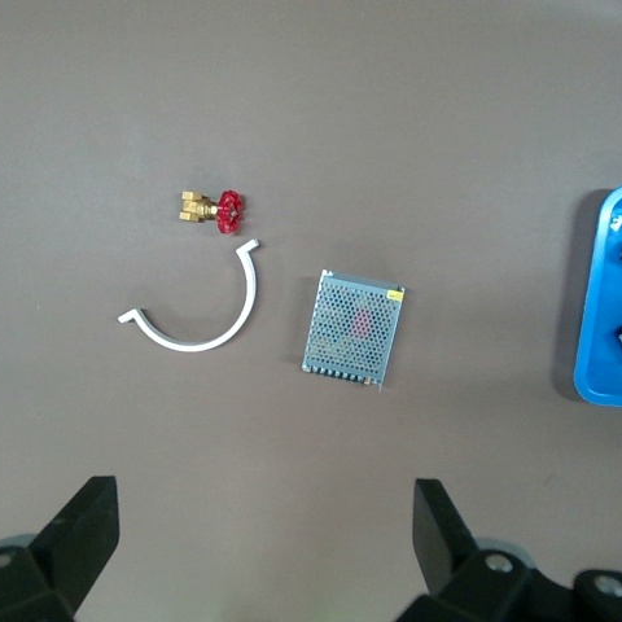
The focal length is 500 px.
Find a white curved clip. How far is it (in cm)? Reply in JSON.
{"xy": [132, 316], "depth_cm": 62.5}
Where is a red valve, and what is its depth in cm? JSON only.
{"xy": [231, 206], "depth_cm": 58.8}
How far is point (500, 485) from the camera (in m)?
0.656
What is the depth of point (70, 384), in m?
0.664
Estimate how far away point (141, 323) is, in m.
0.625
